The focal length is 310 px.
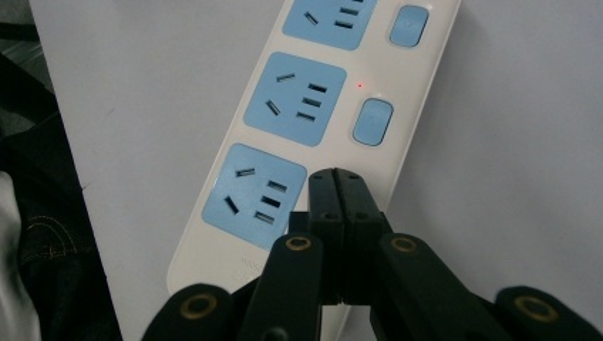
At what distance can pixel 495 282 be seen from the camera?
0.122 metres

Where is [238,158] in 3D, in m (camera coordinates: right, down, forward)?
(-0.025, -0.005, 0.124)

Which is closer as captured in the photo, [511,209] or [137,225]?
[511,209]

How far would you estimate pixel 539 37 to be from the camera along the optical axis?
0.453 ft

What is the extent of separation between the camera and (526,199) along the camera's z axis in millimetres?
126

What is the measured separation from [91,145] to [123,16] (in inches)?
3.35

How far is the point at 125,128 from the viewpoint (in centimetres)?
17.5

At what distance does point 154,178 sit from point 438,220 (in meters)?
0.142

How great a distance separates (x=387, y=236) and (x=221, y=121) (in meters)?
0.119

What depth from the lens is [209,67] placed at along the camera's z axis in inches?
6.77

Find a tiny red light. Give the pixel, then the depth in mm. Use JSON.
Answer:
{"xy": [359, 84], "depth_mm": 120}

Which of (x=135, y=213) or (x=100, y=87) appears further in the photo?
(x=100, y=87)

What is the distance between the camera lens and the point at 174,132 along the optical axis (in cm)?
16.8

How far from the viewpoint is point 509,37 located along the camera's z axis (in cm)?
14.1

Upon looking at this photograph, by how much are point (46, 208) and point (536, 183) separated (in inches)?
13.90

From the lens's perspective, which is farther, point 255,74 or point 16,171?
point 16,171

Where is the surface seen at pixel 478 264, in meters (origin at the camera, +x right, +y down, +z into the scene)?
(0.072, 0.039, 0.125)

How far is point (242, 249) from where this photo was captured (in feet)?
0.381
